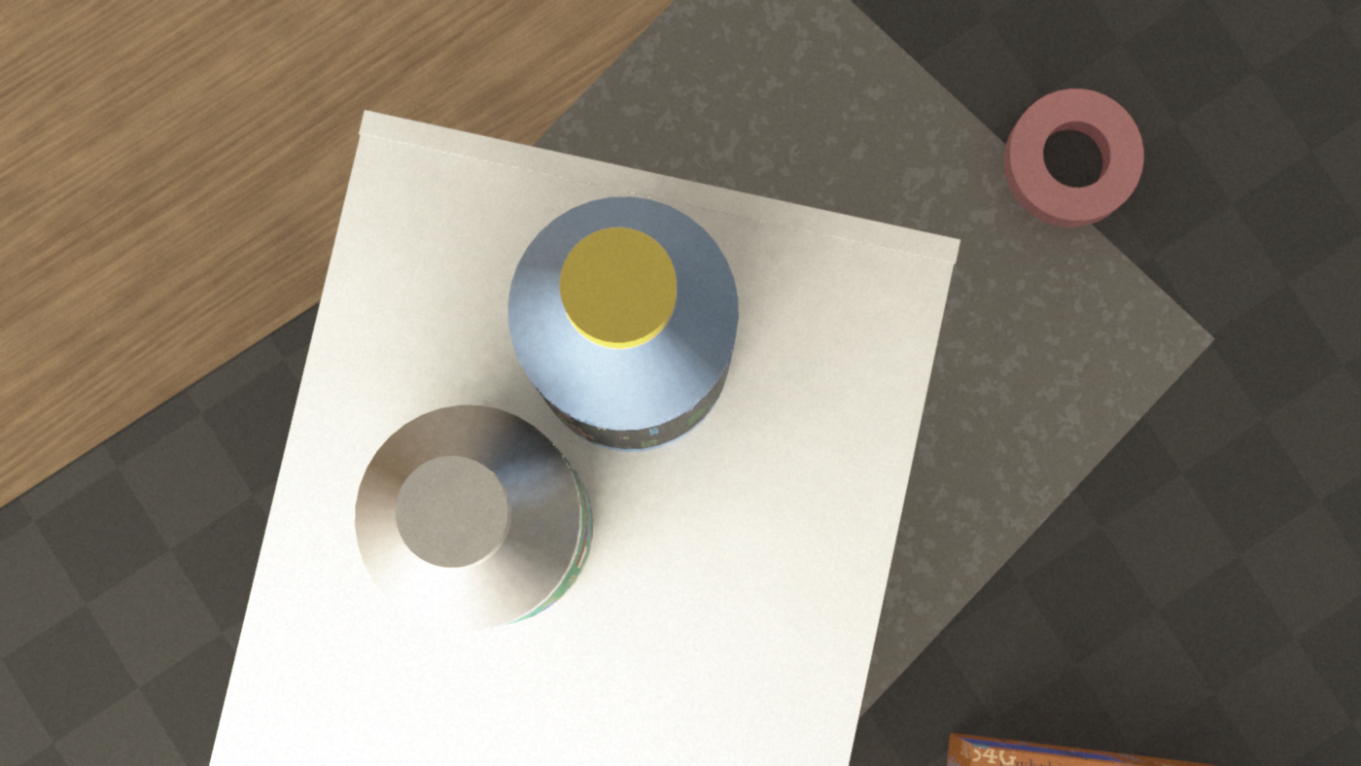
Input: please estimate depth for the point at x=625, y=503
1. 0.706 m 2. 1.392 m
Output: 1
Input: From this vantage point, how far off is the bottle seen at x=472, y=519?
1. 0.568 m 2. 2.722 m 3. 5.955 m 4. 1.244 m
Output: 1
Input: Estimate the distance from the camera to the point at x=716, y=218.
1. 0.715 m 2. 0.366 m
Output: 1
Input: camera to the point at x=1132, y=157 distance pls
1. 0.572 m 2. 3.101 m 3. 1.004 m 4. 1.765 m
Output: 3
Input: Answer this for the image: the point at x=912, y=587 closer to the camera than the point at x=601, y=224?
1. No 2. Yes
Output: 1
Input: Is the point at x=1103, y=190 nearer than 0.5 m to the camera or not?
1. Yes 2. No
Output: 2
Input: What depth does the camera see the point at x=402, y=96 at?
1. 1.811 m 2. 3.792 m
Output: 1
